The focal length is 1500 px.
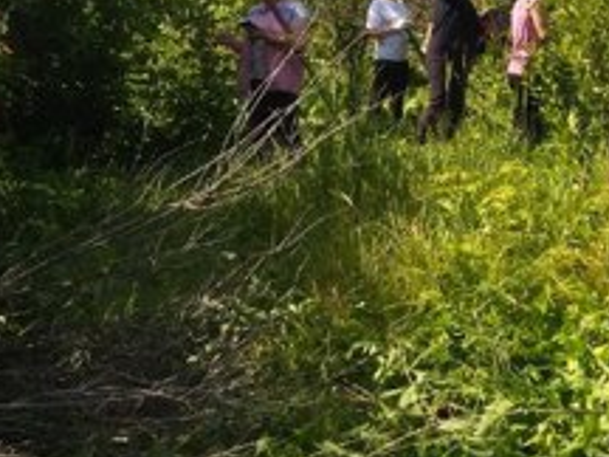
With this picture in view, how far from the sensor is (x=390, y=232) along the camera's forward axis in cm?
655

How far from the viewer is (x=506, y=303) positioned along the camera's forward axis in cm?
571

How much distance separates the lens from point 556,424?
462 cm

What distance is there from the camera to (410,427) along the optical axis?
4.91 m

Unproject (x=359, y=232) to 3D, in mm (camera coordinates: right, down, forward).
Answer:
(241, 17, 6549)

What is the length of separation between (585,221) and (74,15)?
3.73 meters

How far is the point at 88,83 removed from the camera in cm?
902

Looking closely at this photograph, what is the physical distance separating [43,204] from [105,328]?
1470mm

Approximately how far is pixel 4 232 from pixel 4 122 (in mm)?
2158

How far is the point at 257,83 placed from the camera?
861 centimetres

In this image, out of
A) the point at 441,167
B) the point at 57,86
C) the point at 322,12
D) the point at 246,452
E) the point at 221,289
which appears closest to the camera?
the point at 246,452

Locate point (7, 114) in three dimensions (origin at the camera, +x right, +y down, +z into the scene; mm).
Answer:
(-1753, -676, 8892)

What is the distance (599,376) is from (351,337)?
1085 mm

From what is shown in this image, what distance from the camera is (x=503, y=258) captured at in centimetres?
611

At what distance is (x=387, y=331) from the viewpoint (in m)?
5.78

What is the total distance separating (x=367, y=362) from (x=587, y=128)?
300 cm

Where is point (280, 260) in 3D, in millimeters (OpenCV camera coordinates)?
(-101, 137, 6445)

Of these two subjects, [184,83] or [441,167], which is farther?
[184,83]

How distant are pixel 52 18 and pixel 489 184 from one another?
308cm

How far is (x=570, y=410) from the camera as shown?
4673 millimetres

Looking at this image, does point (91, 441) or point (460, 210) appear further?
point (460, 210)

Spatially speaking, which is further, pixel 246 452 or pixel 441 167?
pixel 441 167

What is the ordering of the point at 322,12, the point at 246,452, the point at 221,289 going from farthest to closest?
1. the point at 322,12
2. the point at 221,289
3. the point at 246,452
